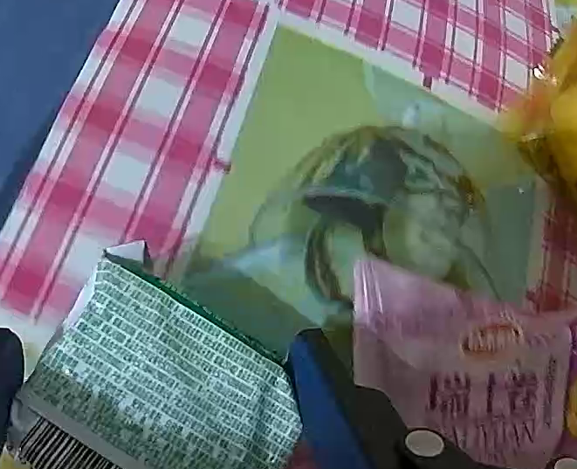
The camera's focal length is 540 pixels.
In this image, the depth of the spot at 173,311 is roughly 112 millimetres.
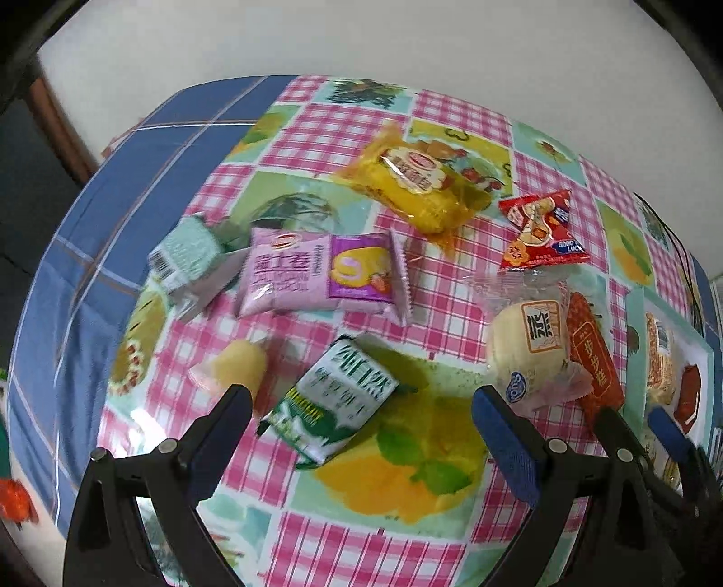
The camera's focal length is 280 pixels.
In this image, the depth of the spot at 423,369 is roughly 171 millimetres.
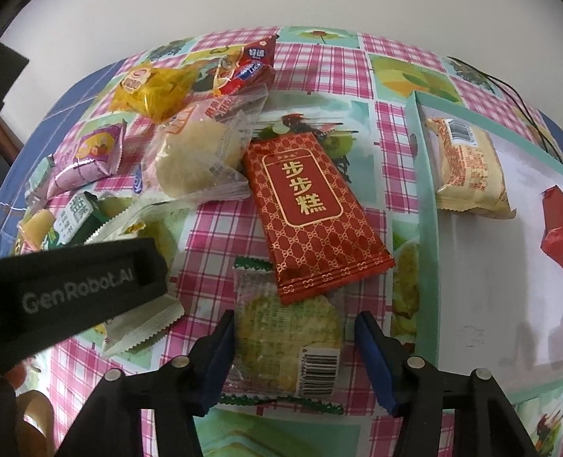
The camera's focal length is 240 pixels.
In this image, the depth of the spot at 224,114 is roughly 133 millimetres.
